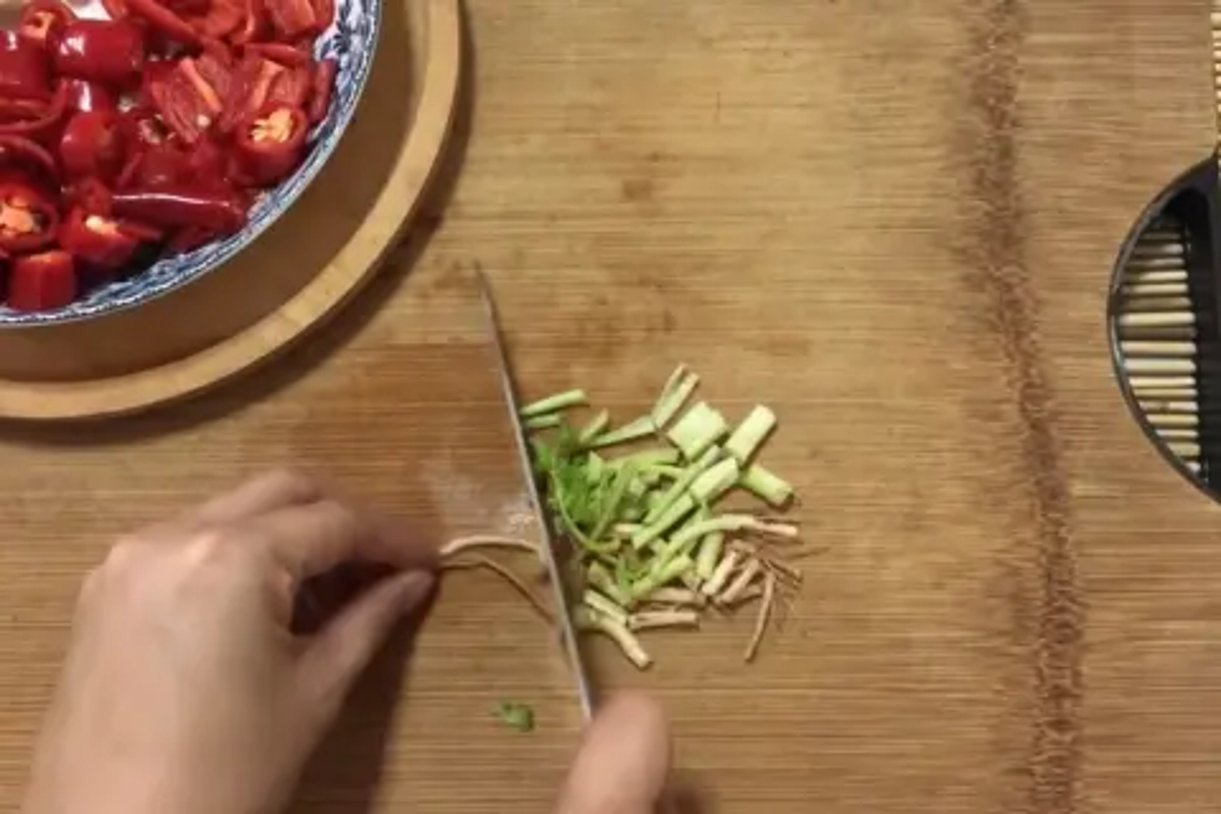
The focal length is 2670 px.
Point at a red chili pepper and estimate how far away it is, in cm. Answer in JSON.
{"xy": [181, 209], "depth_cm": 108.5}
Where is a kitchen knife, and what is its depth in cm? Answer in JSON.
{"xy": [538, 504], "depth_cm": 107.3}
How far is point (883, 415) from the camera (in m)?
1.096
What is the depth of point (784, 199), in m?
1.117
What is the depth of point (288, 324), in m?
1.106
